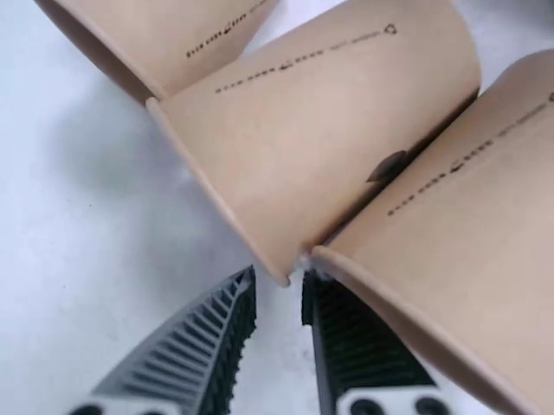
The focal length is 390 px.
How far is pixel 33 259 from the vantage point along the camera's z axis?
18.6cm

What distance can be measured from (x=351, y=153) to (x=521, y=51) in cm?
9.6

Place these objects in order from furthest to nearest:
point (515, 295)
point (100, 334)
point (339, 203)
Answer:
point (100, 334), point (339, 203), point (515, 295)

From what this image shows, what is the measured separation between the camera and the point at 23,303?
18.3 centimetres

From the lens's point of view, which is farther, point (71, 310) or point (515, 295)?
point (71, 310)

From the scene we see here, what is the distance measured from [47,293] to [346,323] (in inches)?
5.86

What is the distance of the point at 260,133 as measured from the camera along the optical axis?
0.342 feet

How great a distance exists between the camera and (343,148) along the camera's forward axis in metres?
0.11

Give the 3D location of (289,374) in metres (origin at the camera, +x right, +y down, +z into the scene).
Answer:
(0.005, 0.064, 0.152)

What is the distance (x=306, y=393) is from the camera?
0.15 meters

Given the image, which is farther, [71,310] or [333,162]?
[71,310]

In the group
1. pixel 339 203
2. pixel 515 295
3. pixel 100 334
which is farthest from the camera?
pixel 100 334

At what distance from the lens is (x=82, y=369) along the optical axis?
0.17 metres

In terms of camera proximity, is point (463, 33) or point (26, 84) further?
point (26, 84)

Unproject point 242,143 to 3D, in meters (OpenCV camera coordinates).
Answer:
(-0.009, -0.017, 0.104)

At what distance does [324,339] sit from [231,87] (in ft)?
0.22

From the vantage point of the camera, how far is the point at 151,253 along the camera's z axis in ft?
0.57

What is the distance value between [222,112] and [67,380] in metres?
0.14

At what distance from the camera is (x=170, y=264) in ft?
0.56

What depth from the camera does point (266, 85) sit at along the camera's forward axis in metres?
0.10

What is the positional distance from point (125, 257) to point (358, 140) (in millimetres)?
118

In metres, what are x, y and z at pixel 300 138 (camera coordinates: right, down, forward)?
(0.007, -0.019, 0.108)

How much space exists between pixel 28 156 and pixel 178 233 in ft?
0.31
